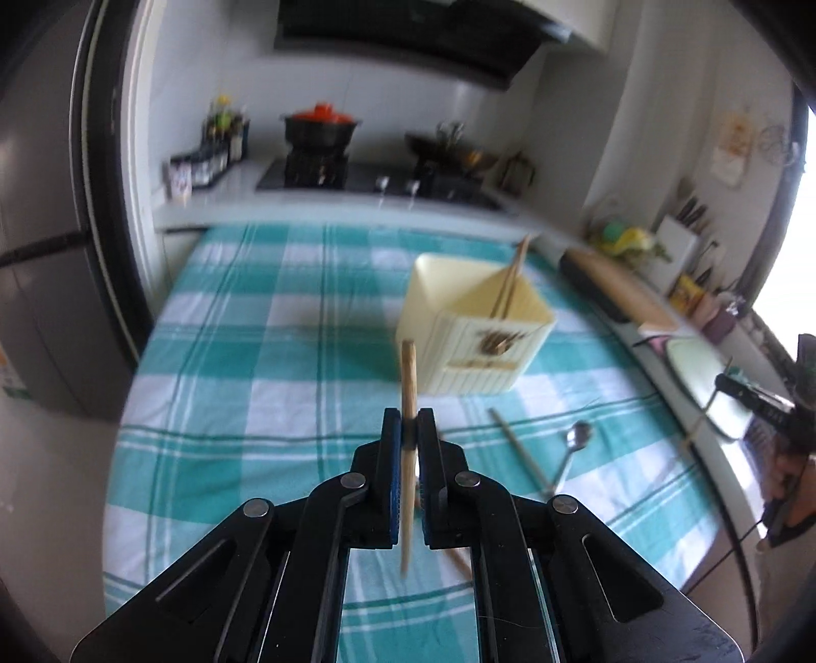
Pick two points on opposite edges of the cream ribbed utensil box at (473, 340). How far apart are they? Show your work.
True size: about 17.8 cm
Edges: (467, 394), (484, 261)
Size in the image = sqrt((484 - 467)^2 + (394 - 261)^2) = 134 px
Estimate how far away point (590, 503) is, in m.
0.299
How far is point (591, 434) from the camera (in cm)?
38.3
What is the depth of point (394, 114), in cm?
98.1
